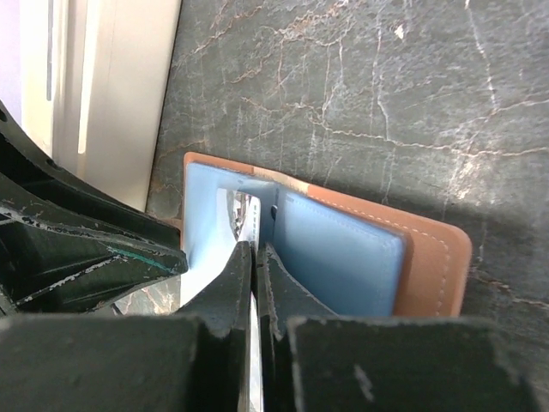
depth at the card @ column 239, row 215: 0.166 meters
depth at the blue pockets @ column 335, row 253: 0.129 meters
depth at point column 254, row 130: 0.165 meters
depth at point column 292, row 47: 0.143 meters
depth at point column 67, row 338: 0.032 meters
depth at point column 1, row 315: 0.157 meters
